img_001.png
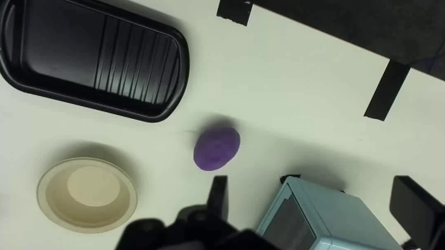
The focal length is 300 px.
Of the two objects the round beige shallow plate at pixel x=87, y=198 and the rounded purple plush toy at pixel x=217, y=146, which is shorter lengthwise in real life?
The rounded purple plush toy.
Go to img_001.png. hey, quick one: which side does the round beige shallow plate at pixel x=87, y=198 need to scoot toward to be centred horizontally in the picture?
Right.
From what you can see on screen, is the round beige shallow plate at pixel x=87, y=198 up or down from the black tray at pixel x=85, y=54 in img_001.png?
Down.
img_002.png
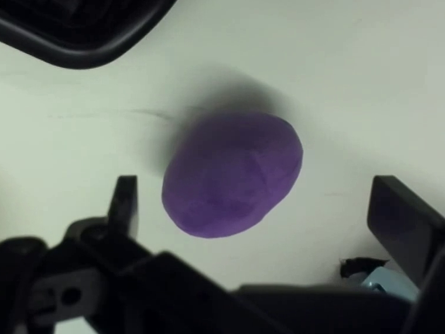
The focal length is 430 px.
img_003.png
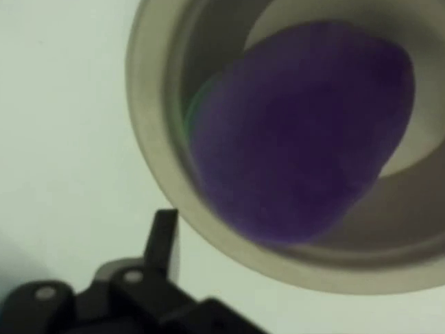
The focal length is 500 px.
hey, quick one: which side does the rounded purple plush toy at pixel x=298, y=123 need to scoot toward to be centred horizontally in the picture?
Left.
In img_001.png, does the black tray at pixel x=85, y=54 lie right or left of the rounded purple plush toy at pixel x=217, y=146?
Left.
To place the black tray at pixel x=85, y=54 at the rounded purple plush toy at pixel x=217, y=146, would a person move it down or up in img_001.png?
Down.
